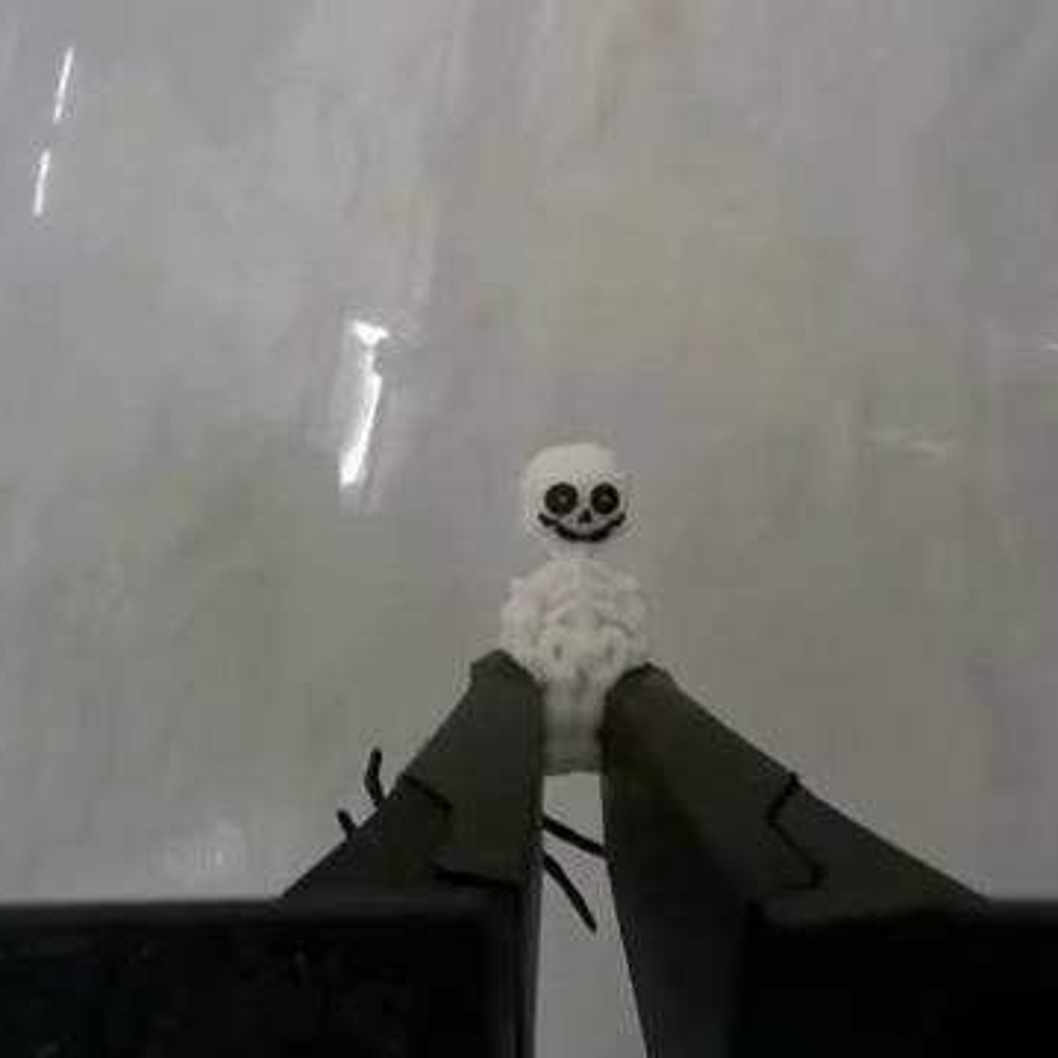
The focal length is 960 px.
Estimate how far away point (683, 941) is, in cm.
6.8
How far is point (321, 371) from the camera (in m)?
0.15
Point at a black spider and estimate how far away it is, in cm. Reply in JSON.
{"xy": [556, 827], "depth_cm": 6.9}
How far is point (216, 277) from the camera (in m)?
0.15
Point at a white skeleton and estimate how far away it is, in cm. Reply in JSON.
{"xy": [571, 612], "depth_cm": 10.0}
